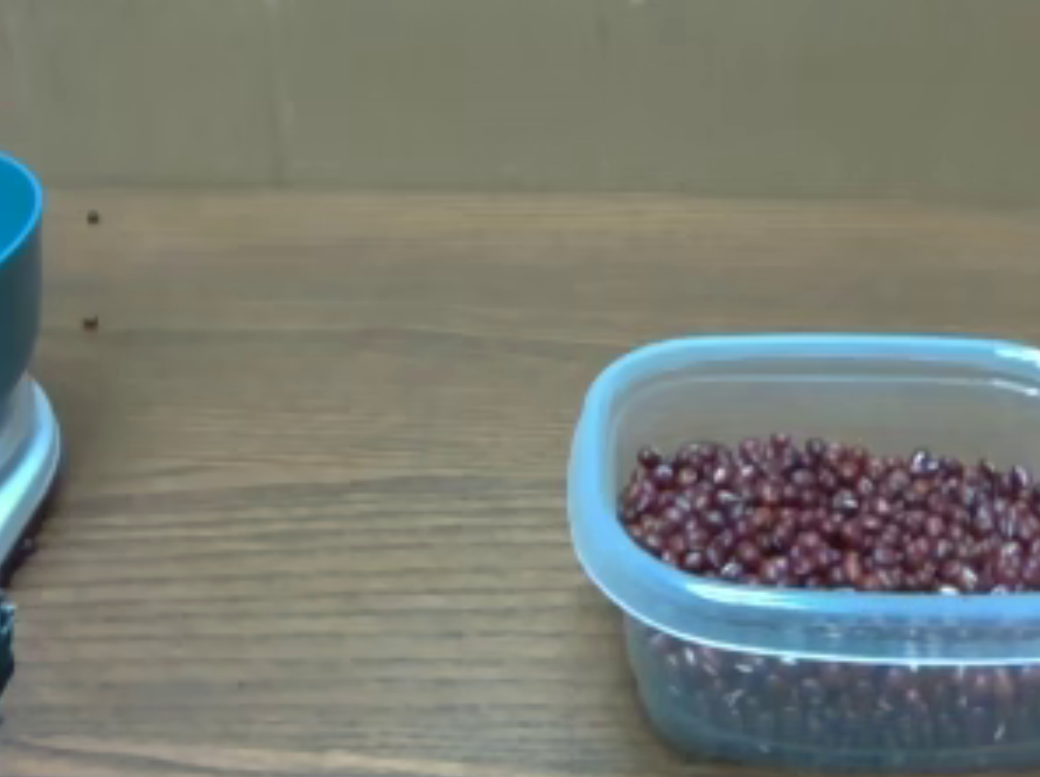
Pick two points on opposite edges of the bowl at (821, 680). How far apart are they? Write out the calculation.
True size ≈ 12.2 cm
Edge pixels: (891, 337), (891, 768)
Size in the image = 768 - 337 = 431 px
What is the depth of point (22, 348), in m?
0.359
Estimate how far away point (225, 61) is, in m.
0.608
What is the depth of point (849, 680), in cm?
26.0
